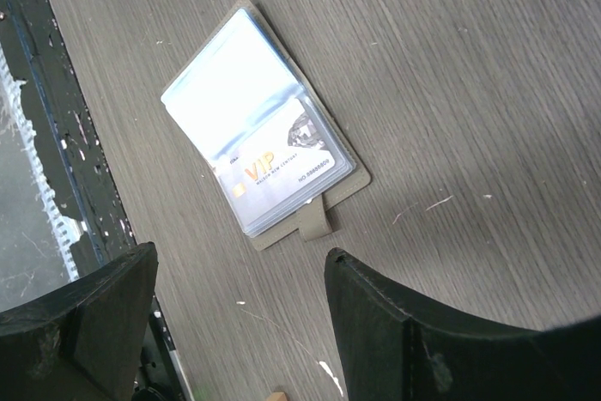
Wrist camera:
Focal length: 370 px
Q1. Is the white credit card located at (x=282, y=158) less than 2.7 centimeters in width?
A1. No.

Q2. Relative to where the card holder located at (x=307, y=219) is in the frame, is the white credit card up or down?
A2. up

